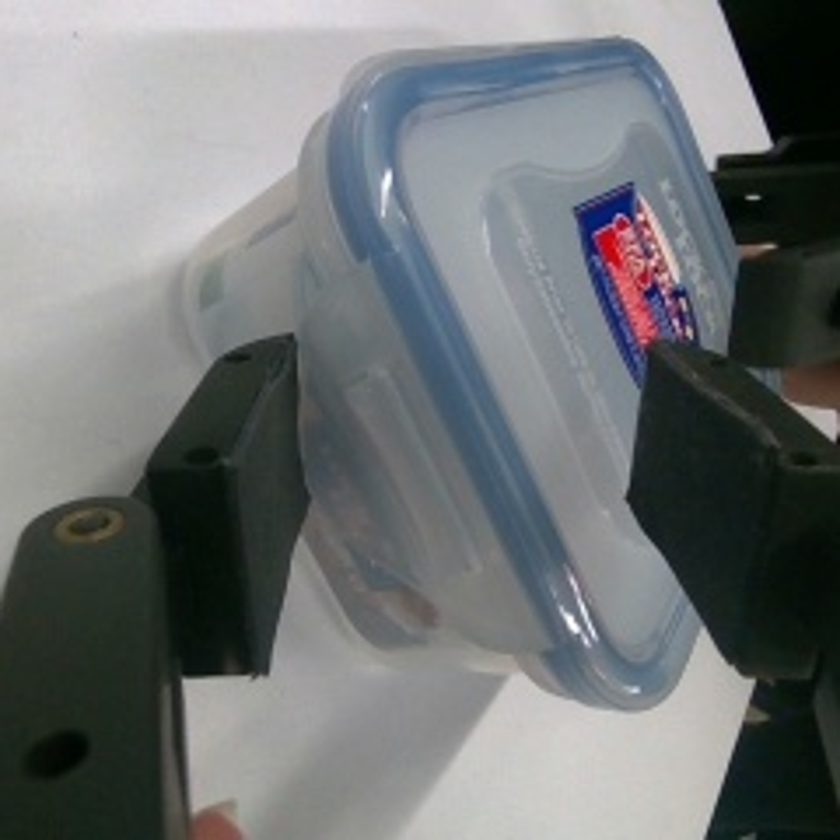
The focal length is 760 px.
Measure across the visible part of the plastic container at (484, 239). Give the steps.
Physical size: about 8.8 cm
Edge pixels: (421, 654), (480, 51)
Apparent size = sqrt((480 - 421)^2 + (654 - 51)^2) = 606 px
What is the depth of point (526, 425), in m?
0.092
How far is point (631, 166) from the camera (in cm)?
13.5
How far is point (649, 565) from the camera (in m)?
0.106
